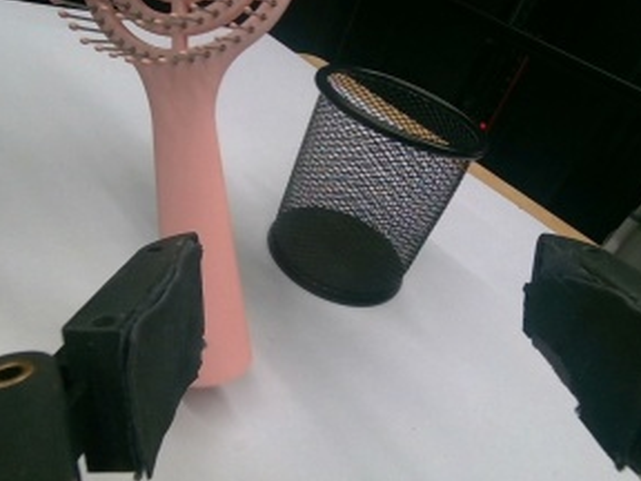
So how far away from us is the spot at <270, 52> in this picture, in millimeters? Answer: 574 mm
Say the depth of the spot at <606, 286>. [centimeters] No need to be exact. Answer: 8 cm
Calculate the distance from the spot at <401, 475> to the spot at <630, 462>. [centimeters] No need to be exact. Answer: 13 cm
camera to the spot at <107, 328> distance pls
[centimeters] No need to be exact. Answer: 6 cm
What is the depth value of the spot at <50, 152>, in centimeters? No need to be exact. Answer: 27 cm
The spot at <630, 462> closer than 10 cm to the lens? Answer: Yes
